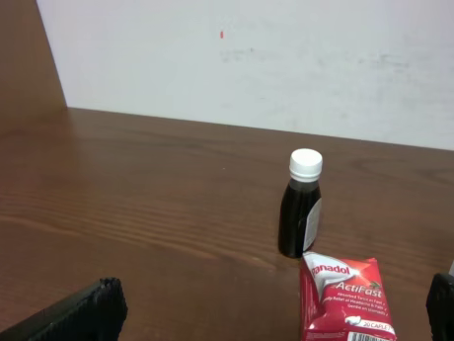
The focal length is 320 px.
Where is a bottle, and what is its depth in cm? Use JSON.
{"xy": [300, 208], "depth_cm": 31.1}
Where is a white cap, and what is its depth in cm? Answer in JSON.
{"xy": [307, 159], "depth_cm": 29.4}
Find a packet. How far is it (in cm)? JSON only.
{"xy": [346, 320], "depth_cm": 23.7}
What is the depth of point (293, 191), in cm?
30.8
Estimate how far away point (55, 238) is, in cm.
35.1
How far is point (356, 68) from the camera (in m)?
0.544
